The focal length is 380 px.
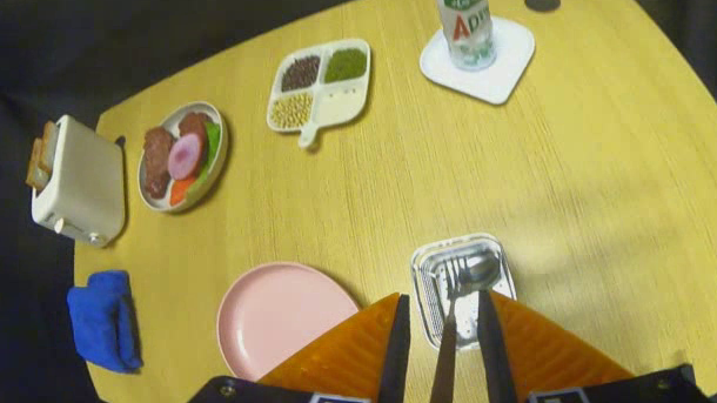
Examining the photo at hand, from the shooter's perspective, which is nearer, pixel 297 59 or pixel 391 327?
pixel 391 327

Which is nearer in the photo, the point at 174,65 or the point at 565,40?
the point at 565,40

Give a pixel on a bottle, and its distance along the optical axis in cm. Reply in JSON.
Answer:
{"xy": [463, 5], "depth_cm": 31.1}

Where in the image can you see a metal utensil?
(446, 351)

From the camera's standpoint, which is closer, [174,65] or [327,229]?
[327,229]

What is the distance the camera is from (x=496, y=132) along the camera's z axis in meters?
0.39

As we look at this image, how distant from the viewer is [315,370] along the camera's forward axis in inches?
3.97

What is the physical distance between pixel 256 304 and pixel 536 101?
423 millimetres

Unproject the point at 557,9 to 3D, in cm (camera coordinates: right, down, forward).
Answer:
(26.3, -29.5, 39.8)

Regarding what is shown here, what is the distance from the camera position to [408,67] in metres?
0.46

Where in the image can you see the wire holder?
(419, 273)

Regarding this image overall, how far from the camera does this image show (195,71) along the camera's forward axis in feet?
2.07

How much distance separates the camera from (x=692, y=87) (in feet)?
0.98

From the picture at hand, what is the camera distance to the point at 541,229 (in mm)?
340

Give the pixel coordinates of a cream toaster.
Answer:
[79,183]

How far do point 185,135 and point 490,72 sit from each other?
0.44 m

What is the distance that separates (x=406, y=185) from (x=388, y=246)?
7.9 cm

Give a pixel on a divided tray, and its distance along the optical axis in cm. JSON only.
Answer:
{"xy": [319, 84], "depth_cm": 48.6}

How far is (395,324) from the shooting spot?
129mm

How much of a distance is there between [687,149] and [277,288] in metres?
0.49

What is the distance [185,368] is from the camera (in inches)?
17.12

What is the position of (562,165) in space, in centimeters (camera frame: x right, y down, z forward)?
(20.9, -3.8, 34.9)

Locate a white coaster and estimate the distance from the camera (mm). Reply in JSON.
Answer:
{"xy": [498, 80], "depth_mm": 394}
